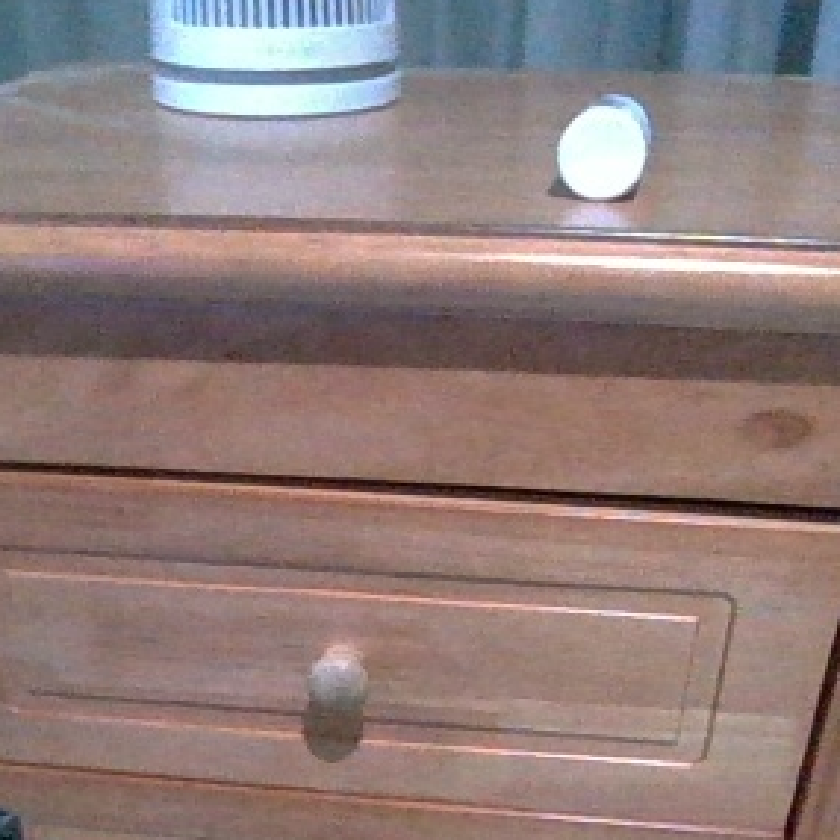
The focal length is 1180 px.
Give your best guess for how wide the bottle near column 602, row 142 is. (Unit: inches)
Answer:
1.2 inches.
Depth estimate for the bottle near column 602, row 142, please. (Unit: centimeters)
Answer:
39.4 centimeters.
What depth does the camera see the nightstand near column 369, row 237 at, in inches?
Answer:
14.7 inches.
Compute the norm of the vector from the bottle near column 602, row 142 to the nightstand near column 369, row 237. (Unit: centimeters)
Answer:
8.9 centimeters.
